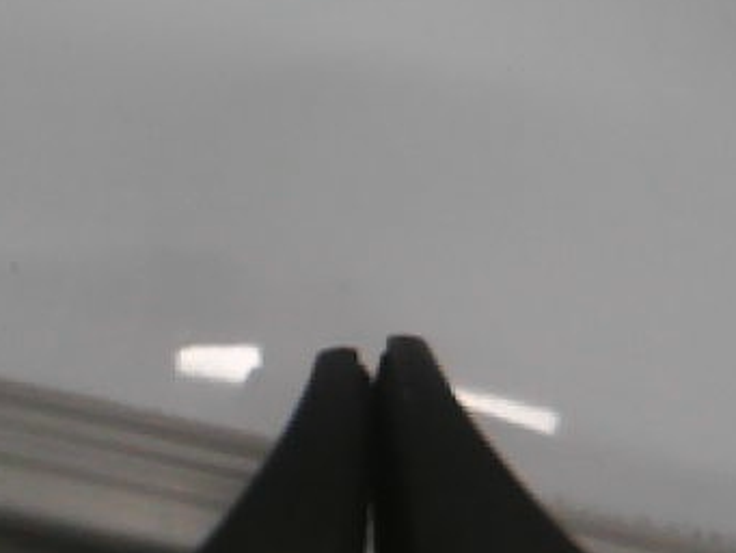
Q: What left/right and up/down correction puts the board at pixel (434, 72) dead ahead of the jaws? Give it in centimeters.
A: Correction is 0.9 centimetres to the right and 2.2 centimetres up.
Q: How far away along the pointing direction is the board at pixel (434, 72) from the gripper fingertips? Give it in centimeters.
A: It's 6.0 centimetres.
